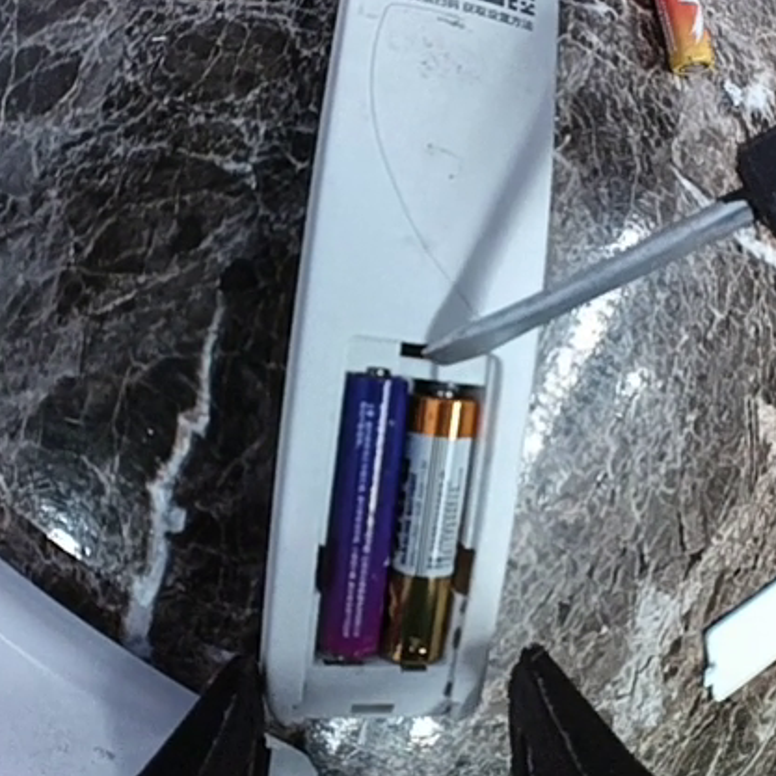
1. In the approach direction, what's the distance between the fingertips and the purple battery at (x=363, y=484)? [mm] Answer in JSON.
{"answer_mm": 10}
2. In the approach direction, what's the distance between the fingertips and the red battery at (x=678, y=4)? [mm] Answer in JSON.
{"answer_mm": 71}
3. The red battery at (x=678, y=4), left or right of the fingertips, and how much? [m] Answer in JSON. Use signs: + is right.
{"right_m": 0.062}
